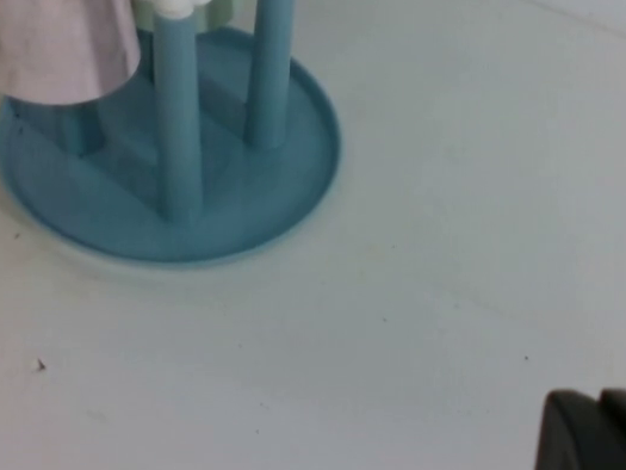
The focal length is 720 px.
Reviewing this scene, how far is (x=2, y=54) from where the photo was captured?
0.320 m

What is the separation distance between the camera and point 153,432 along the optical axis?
1.033 feet

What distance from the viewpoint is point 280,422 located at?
1.068 feet

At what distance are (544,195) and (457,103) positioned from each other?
84mm

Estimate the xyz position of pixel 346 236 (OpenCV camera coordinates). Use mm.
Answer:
(18, 1, 393)

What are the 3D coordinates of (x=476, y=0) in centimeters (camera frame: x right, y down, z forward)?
(11.9, -17.0, 53.5)

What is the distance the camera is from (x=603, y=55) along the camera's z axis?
516 millimetres

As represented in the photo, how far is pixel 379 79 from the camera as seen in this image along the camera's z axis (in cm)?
47.2

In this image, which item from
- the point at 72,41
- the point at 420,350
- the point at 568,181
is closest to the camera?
the point at 72,41

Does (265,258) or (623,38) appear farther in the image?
(623,38)

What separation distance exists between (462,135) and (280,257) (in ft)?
0.493

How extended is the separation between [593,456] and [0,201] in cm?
34.8

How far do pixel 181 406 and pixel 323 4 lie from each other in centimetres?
30.9

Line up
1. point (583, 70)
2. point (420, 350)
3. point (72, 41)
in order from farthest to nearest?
point (583, 70) > point (420, 350) > point (72, 41)

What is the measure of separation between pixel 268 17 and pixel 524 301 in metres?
0.195

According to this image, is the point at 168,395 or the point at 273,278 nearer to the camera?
the point at 168,395

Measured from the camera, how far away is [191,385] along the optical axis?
330mm

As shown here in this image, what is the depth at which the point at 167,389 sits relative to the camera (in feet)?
1.073

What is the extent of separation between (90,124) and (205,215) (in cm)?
8.7

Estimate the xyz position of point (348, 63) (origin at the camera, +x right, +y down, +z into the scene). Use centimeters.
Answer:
(2.3, -11.2, 47.7)

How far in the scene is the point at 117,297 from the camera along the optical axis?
0.351 m

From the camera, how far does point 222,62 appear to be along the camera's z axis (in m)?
0.460

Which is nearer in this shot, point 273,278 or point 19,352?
point 19,352
